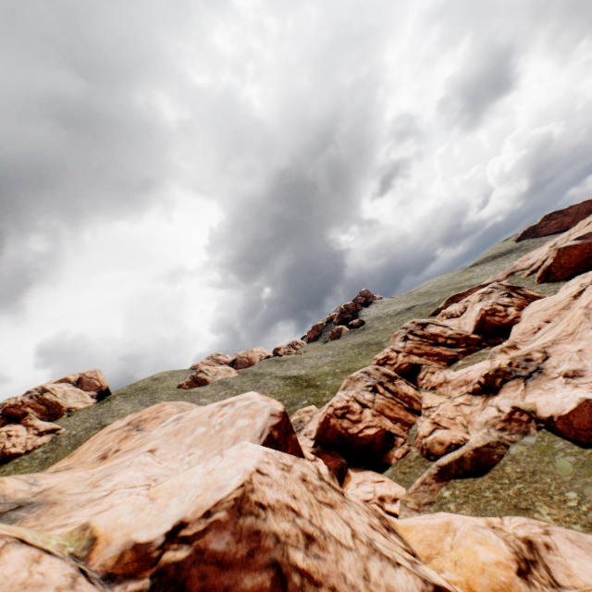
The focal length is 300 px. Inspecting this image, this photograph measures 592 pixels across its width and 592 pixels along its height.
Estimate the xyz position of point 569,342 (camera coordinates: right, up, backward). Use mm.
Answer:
(26534, -4535, -28734)

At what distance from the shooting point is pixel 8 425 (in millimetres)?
70000

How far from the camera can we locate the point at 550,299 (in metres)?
41.9

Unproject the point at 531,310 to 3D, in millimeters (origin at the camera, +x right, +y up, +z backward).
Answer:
(33950, -2068, -42688)

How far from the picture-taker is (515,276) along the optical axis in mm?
68375

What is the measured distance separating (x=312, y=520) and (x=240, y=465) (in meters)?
2.53

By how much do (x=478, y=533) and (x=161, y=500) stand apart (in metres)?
13.0

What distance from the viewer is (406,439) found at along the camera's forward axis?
3127 cm

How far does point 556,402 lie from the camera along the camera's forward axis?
2352cm

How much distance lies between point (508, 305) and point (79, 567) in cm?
5546

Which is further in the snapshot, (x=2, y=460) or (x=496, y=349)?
(x=2, y=460)

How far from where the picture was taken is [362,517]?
36.7 ft

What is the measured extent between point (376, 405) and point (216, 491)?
28.9m

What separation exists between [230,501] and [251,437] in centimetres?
652

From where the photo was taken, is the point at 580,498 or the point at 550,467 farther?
the point at 550,467

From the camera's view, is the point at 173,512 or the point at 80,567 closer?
the point at 80,567

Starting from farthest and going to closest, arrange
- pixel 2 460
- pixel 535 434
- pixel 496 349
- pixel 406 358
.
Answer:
1. pixel 2 460
2. pixel 406 358
3. pixel 496 349
4. pixel 535 434

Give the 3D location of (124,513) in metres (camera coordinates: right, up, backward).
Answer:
(-4.48, -5.69, -7.73)

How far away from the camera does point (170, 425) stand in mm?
17828

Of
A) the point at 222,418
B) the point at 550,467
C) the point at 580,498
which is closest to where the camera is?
the point at 222,418

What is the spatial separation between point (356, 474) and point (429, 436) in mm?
7926

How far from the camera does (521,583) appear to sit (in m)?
10.7

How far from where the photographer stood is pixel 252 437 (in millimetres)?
13953
